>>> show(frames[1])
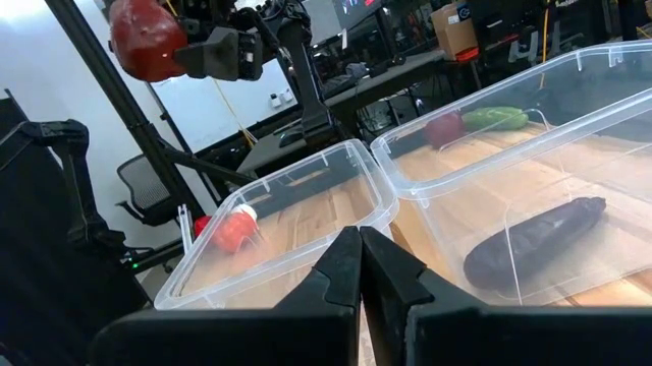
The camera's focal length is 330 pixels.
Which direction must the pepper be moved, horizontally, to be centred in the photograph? right
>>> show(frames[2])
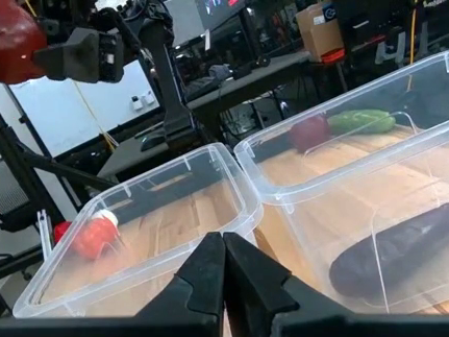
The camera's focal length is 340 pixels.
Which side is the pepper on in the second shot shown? left
